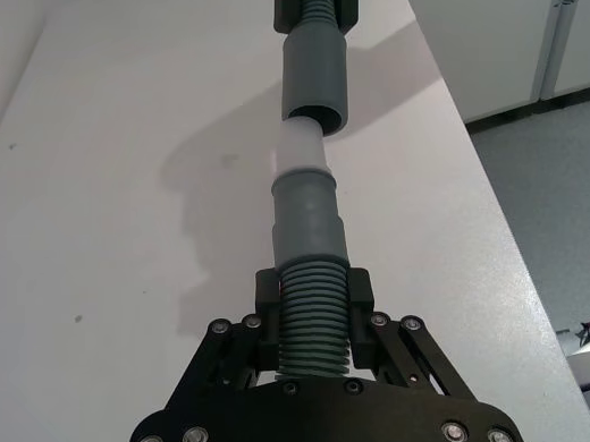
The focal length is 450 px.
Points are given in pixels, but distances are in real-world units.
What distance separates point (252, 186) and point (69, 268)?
0.555 ft

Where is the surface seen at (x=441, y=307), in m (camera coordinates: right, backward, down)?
(0.092, -0.278, 0.055)

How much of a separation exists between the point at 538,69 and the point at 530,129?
7.43 inches

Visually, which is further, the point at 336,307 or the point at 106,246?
the point at 106,246

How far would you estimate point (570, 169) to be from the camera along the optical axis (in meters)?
1.17

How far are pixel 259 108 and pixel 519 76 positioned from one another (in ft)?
3.27

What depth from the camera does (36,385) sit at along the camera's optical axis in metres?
0.30

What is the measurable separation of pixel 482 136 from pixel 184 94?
3.477 feet

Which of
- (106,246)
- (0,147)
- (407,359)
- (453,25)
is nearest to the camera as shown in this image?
(407,359)

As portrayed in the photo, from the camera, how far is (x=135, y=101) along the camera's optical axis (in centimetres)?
53.1

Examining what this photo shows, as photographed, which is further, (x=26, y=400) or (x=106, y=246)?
(x=106, y=246)

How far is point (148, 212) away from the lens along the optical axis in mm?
405

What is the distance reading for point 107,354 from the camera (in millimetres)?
314

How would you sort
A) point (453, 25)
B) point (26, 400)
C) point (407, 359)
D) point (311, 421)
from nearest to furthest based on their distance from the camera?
point (311, 421) < point (407, 359) < point (26, 400) < point (453, 25)

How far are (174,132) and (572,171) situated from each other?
3.626ft

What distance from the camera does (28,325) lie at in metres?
0.34

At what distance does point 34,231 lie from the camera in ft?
1.34

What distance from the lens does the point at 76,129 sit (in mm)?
521

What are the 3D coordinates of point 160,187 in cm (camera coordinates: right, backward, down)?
(-12.7, -42.4, -3.1)

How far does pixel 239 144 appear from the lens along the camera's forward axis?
0.44 meters

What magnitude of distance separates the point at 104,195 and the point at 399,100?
294mm

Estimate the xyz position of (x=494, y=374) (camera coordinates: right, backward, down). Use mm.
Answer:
(112, -247, 87)

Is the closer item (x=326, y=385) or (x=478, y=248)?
(x=326, y=385)
